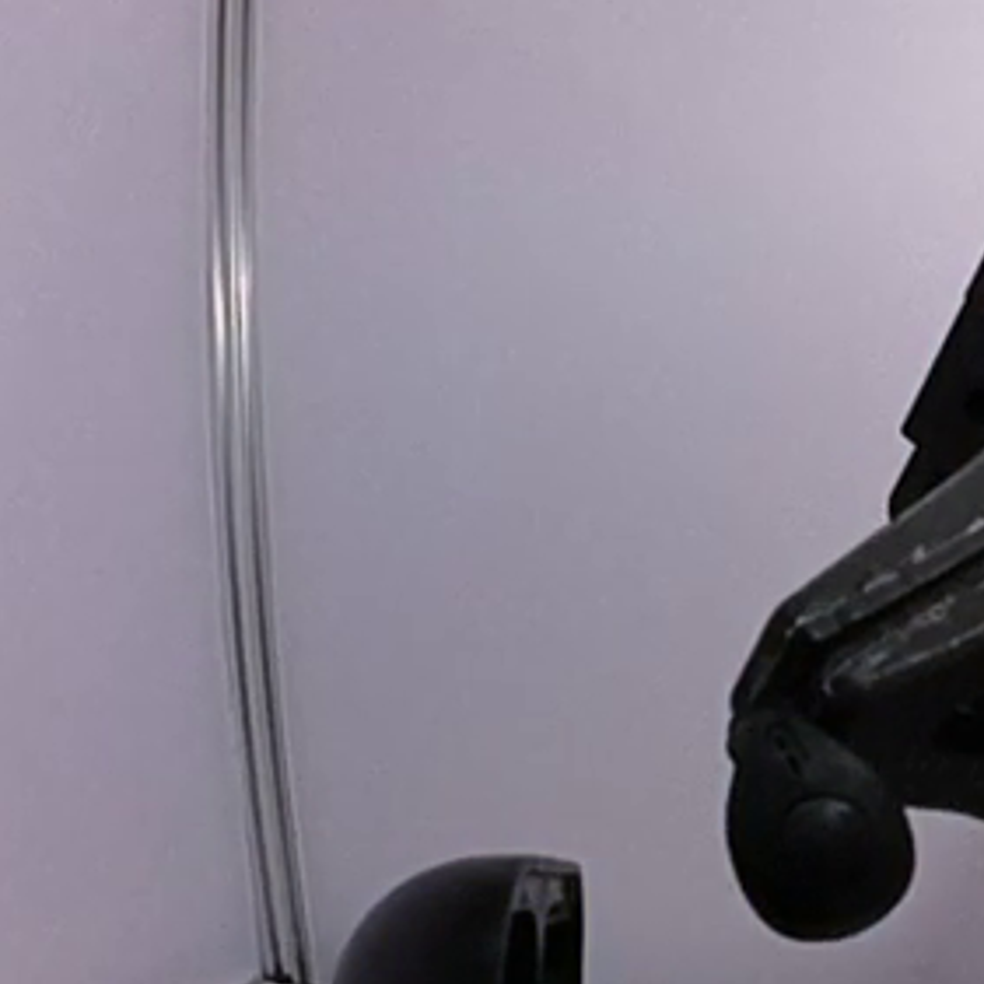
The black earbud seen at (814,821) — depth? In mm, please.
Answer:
106 mm.
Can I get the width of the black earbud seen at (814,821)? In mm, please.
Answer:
16 mm.
